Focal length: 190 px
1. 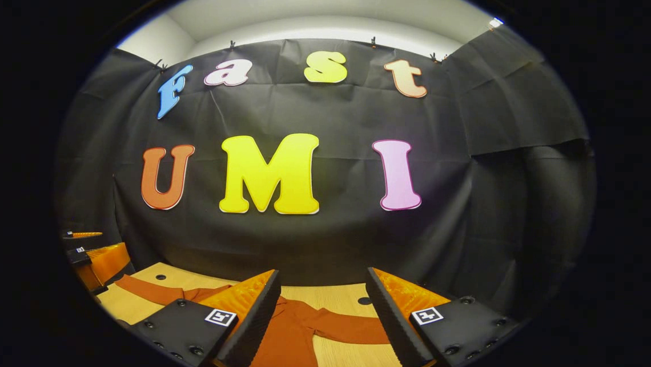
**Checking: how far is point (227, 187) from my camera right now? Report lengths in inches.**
Approximately 22.9 inches.

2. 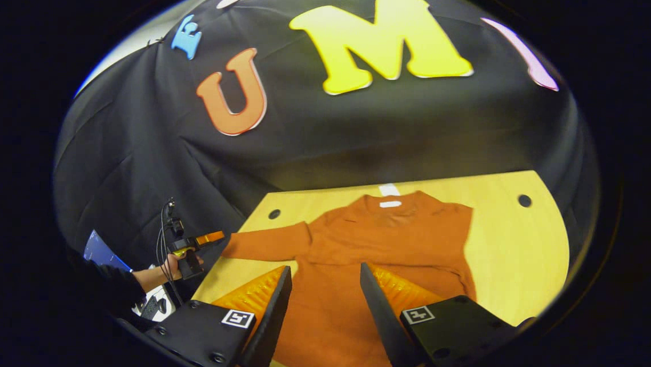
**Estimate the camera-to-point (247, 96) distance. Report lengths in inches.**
The depth is 18.1 inches.

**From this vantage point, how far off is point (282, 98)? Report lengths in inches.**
17.4 inches from the camera.

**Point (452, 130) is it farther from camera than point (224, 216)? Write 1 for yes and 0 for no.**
0

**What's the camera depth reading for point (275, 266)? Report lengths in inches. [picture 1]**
Around 23.8 inches.

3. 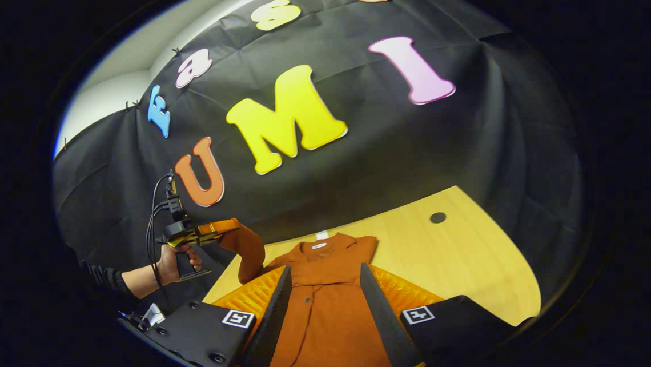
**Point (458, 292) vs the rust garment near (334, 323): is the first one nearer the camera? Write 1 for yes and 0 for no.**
1

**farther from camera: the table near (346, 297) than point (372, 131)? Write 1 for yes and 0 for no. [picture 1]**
0

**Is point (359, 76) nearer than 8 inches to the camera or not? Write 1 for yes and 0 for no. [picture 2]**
0

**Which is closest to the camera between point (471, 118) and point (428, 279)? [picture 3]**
Should be point (428, 279).

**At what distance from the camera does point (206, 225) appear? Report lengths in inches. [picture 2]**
It's roughly 32.0 inches from the lens.

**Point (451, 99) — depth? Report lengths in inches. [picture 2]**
Point (451, 99) sits about 12.1 inches away.

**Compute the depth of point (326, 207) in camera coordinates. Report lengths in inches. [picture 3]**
Point (326, 207) sits about 26.6 inches away.

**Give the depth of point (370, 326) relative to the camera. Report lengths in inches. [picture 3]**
Around 10.8 inches.

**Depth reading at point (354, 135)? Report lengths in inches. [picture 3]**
Maybe 20.9 inches.

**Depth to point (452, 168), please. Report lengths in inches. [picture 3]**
Roughly 21.3 inches.

